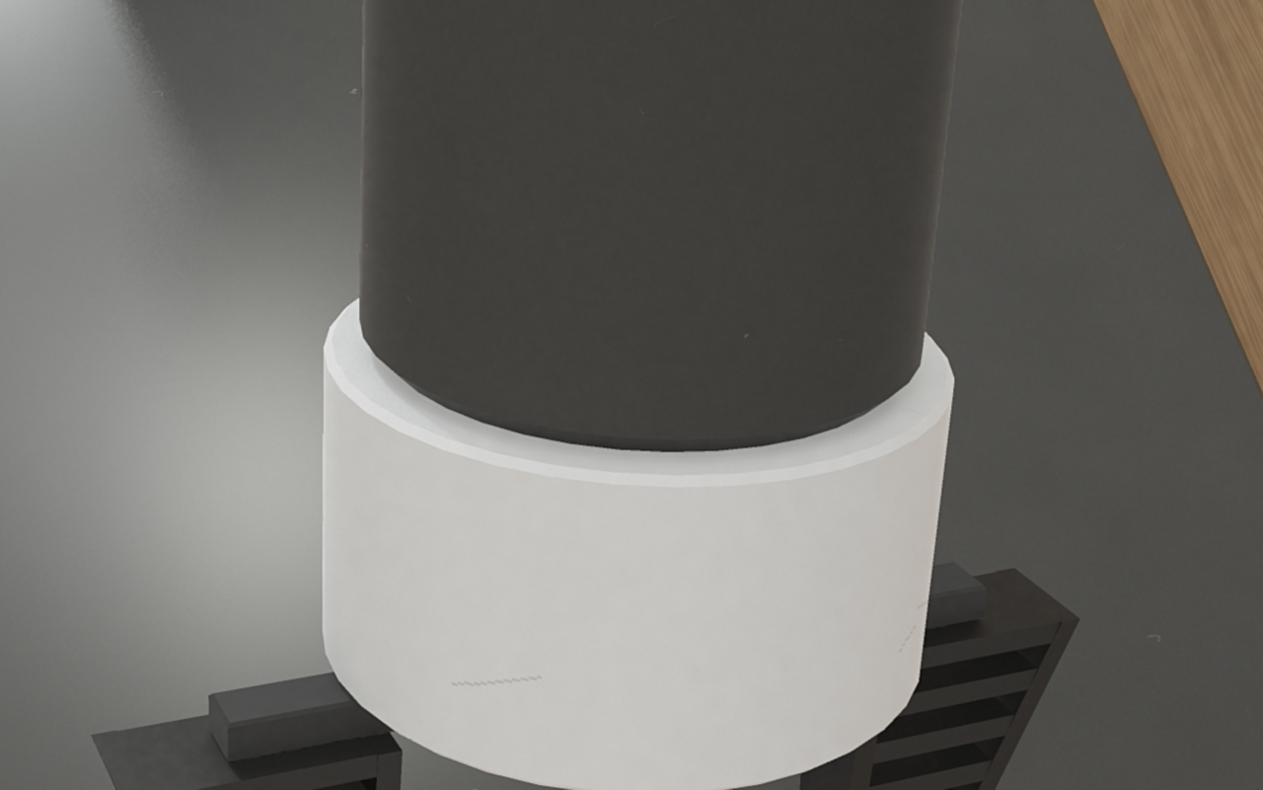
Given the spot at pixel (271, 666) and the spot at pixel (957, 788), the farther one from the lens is the spot at pixel (271, 666).
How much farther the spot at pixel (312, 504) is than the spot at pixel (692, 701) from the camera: 28.3cm.
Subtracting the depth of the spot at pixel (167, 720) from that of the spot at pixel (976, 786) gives -17.3cm.
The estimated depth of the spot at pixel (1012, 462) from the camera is 57.7cm.
